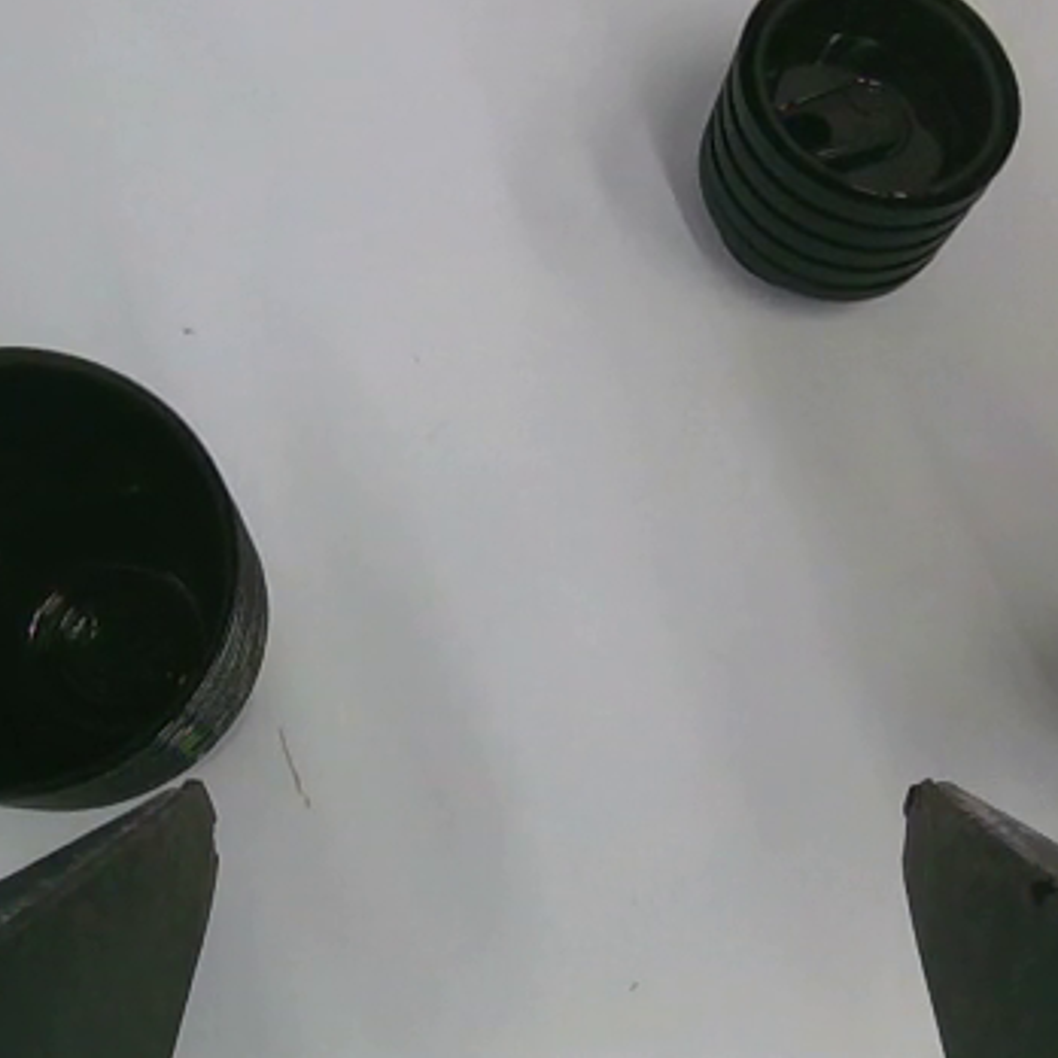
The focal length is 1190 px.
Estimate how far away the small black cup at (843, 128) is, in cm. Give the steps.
Actual size ≈ 8.5 cm
Edge pixels: (724, 82), (985, 183)
Size in pixels = √((985 - 724)² + (183 - 82)²) = 280 px
Distance = focal length · actual size / size in pixels = 1190 · 8.5 / 280 = 36.1 cm
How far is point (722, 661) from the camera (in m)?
0.388
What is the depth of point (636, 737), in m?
0.380
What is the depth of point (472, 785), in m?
0.370
